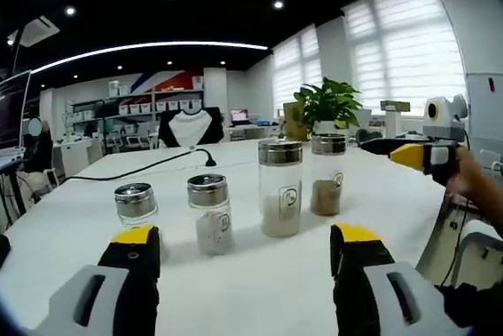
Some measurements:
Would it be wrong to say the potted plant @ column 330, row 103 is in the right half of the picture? no
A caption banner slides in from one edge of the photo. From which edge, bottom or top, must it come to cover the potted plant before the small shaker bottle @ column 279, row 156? top
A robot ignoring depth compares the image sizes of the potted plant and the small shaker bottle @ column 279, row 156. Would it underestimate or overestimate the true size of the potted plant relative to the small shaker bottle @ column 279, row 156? underestimate
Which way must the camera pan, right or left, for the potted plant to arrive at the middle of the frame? right
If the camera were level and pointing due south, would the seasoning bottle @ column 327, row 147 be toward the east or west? west
